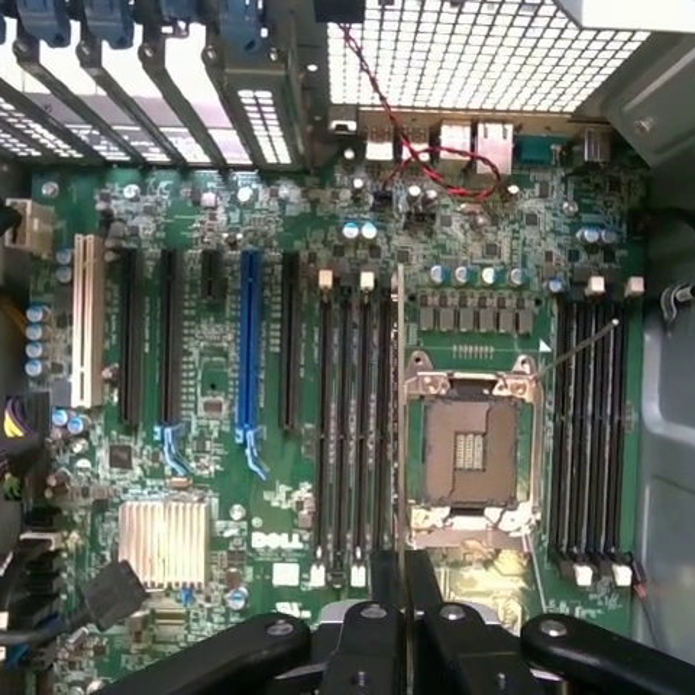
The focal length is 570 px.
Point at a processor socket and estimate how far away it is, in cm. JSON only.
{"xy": [469, 435], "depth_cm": 30.0}
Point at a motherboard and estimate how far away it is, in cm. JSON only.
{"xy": [306, 375], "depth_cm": 29.8}
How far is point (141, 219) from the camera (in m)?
0.294
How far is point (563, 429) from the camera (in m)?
0.299
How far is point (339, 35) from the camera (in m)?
0.199
